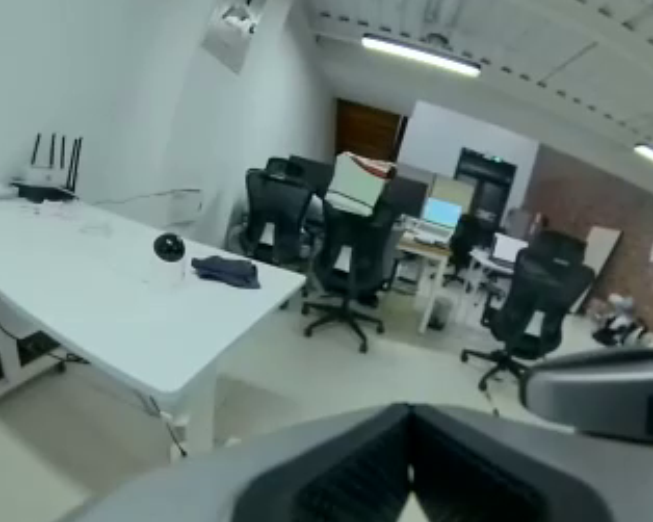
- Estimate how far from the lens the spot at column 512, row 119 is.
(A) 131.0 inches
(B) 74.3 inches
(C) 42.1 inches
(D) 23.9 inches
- (A)
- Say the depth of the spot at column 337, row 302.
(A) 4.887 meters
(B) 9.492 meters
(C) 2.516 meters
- (C)
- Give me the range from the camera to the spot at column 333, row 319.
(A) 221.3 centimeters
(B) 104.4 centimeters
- (A)
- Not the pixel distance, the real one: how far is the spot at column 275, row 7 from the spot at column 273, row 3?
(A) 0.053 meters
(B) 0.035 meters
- (A)
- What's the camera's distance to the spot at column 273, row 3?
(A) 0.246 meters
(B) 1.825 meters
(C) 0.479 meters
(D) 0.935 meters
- (B)
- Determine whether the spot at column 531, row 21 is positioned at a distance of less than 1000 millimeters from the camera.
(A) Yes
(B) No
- (B)
